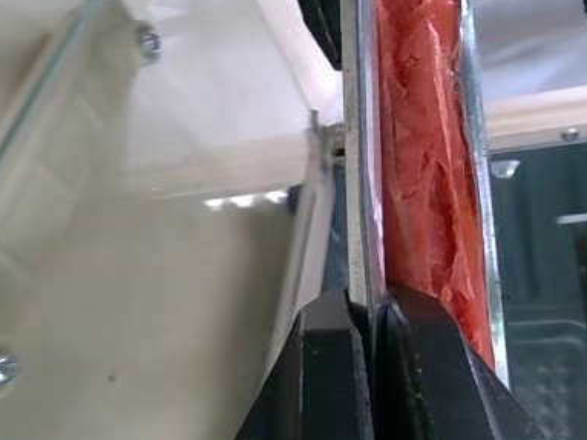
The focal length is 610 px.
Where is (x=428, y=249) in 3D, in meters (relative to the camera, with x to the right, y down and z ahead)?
(0.022, 0.005, 0.098)

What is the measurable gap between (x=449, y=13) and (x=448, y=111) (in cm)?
2.0

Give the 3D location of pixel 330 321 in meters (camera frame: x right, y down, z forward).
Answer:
(0.005, 0.013, 0.076)

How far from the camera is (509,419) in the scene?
61 mm

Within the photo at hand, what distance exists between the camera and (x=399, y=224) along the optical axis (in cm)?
10.0

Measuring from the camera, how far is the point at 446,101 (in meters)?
0.106

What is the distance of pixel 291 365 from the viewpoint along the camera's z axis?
0.068 metres

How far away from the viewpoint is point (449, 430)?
5.9 centimetres

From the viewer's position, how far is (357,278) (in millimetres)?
87

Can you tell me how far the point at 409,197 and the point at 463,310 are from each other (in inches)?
0.82

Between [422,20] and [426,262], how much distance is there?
1.75 inches

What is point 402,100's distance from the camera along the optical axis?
0.351ft

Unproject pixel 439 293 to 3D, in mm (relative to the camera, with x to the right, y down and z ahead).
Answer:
(24, 12, 96)

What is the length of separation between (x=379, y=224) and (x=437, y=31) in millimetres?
42

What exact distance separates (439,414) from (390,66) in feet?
0.224

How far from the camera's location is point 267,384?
0.223 ft

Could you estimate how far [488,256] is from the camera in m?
0.105

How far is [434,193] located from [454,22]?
0.115 feet
